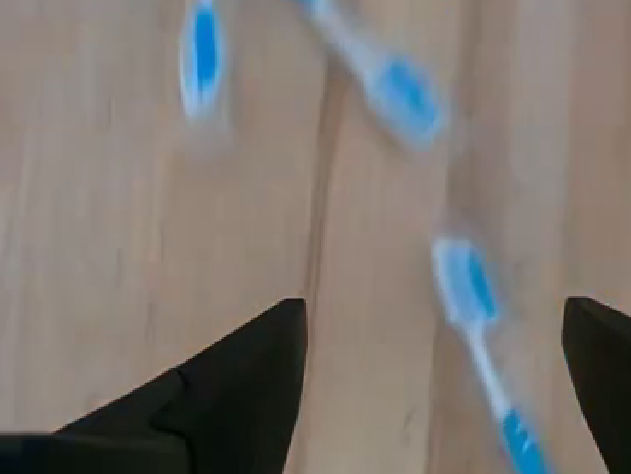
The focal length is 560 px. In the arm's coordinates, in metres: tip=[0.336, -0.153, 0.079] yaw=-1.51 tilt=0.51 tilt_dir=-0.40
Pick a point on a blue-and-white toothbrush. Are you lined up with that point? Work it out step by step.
Blue-and-white toothbrush: at (202, 33)
Where the gripper would land: (353, 300)
Error right in the picture ≈ -0.051 m
Error up in the picture ≈ 0.085 m
Picture right, in the arm's axes = (cos(yaw), sin(yaw)) = (cos(-1.51), sin(-1.51)) = (0.061, -0.998)
Picture up, in the arm's axes = (-sin(yaw), cos(yaw)) = (0.998, 0.061)
Move = error right × picture right + error up × picture up = -0.051 × (0.061, -0.998) + 0.085 × (0.998, 0.061) = (0.082, 0.056) m
Goal = tip + move = (0.336, -0.153) + (0.082, 0.056) = (0.418, -0.097) m
Length of the move = √(0.082² + 0.056²) = 0.099 m
Lined up (within 0.02 m)? 0.099 ≥ 0.02, so no
